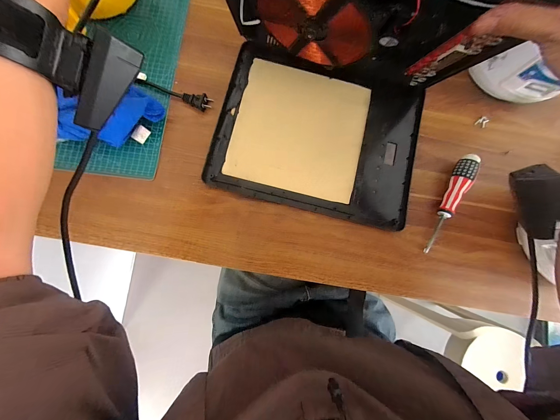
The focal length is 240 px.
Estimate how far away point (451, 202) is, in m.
0.384
